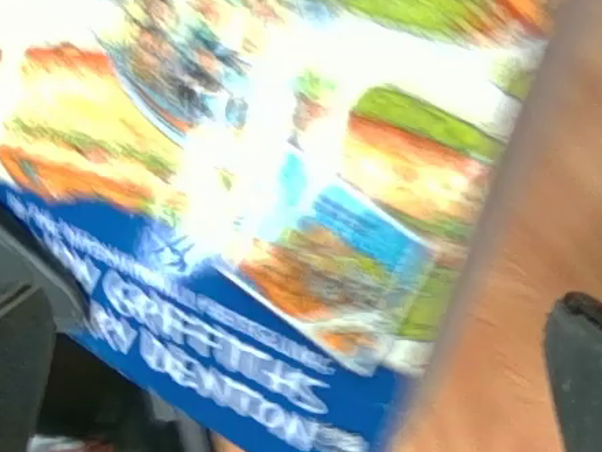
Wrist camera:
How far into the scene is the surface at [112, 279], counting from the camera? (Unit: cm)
~19.8 centimeters.

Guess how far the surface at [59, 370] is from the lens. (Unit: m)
~0.498 meters.

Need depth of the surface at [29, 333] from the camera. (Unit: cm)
~14.3 centimeters.

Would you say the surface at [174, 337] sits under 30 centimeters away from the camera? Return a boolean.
True

